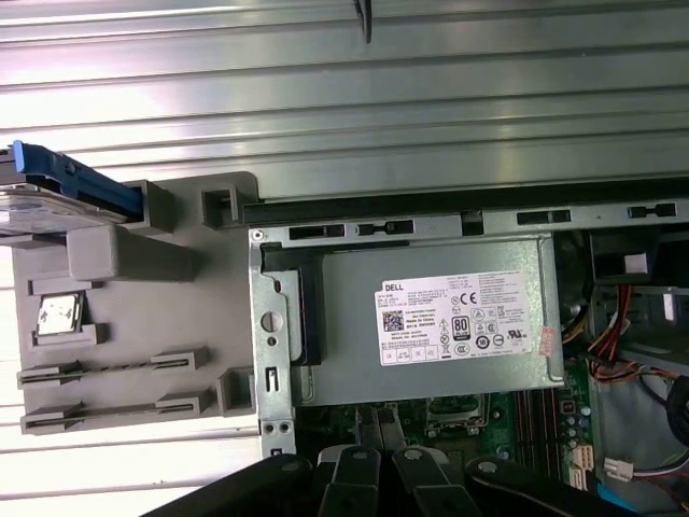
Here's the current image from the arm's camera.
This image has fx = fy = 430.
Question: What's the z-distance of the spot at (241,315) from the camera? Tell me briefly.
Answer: That's 367 millimeters.

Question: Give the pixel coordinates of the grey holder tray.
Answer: (130,324)

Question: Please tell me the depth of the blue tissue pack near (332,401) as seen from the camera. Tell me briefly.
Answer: I'd need a view that shows the blue tissue pack, and this one doesn't.

